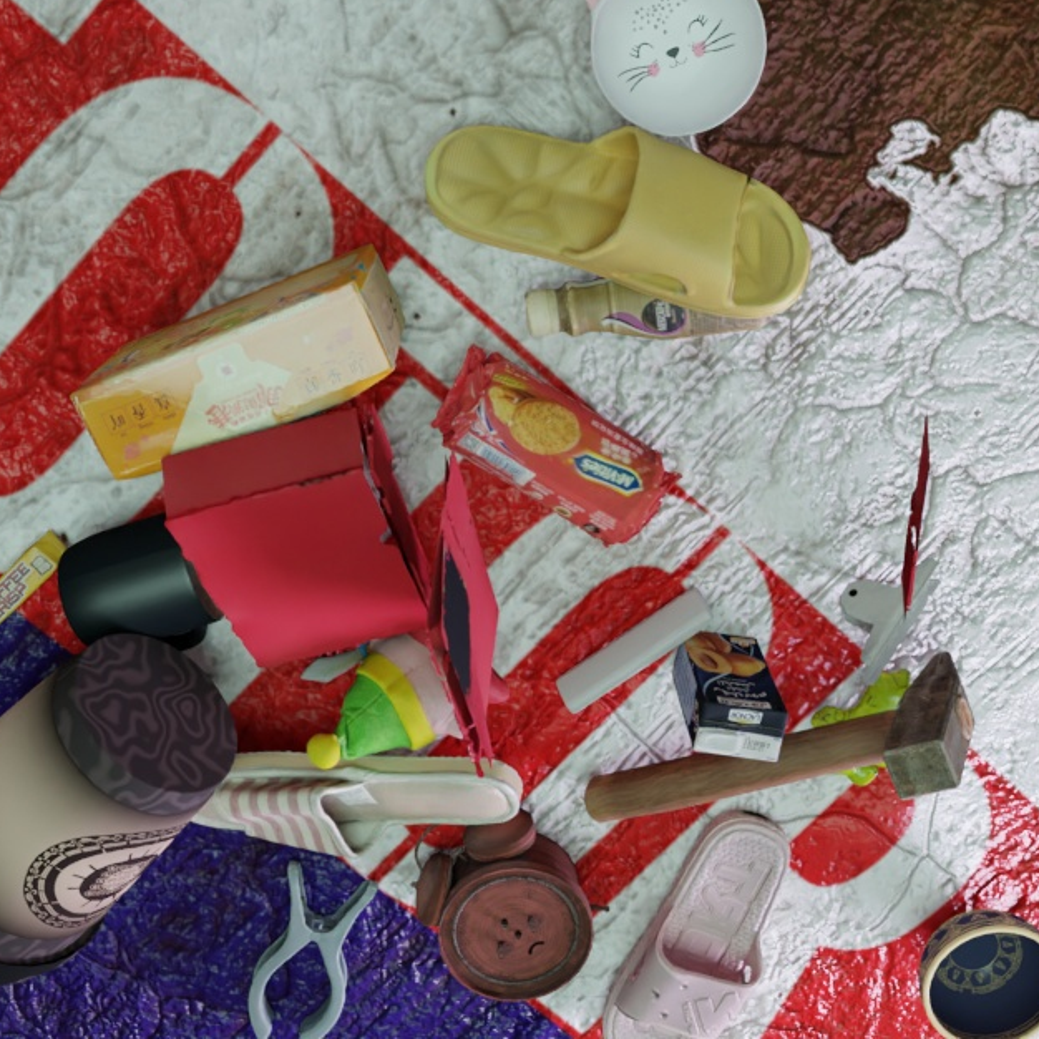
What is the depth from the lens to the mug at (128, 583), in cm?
109.5
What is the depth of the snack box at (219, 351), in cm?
100.9
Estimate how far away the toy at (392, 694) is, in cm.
110.1
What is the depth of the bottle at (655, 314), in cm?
104.9
